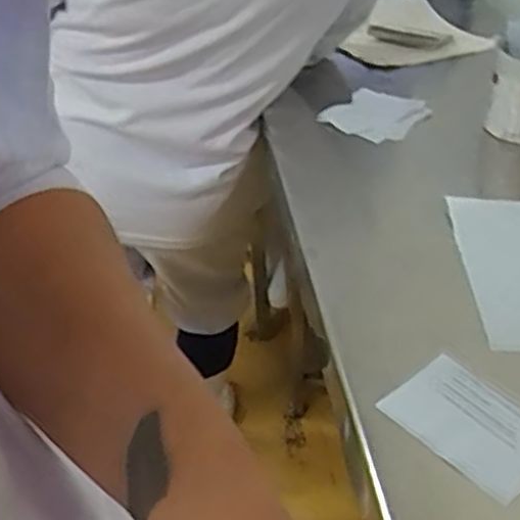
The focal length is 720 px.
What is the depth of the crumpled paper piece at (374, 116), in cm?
87.4
